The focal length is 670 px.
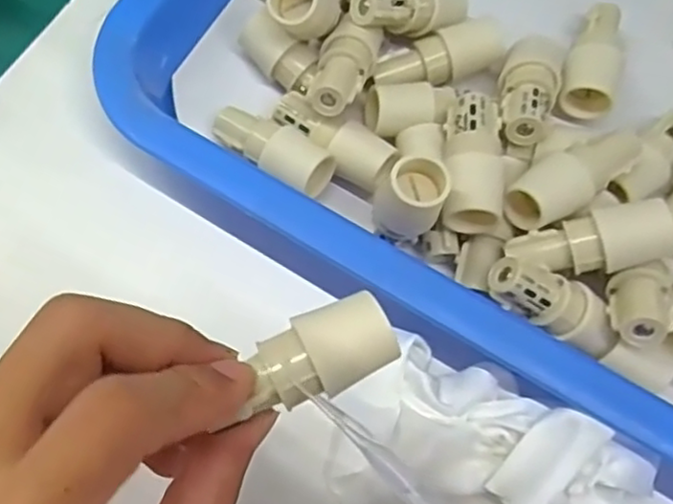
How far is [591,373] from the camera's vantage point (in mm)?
248

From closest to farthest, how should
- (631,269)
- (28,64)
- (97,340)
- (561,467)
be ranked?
(97,340), (561,467), (631,269), (28,64)

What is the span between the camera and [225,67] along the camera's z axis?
0.301 m

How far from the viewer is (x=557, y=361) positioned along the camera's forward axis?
0.244m

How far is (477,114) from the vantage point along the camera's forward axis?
0.876 feet

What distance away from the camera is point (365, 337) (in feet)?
0.575

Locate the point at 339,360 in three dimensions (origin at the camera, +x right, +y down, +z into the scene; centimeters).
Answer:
(0.0, 2.8, 17.3)

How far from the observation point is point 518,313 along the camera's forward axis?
0.838ft

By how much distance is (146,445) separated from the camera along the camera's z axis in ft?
0.448

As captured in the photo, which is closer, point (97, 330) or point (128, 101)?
point (97, 330)

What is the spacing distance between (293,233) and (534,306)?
0.089 metres

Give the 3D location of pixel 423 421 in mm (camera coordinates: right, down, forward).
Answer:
(30, 60, 245)

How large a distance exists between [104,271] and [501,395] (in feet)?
0.557

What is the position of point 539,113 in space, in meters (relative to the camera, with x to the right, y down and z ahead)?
(0.076, -0.053, 0.268)

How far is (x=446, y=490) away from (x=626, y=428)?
6.1cm

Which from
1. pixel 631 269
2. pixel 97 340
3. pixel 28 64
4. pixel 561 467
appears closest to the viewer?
pixel 97 340

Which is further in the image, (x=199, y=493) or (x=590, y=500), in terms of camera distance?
(x=590, y=500)

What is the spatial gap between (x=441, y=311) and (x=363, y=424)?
5.0 centimetres

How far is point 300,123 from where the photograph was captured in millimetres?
279

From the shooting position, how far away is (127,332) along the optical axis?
0.155 meters

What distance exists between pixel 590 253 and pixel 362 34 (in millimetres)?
121

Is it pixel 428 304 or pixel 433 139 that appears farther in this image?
pixel 433 139

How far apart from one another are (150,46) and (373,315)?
0.530ft
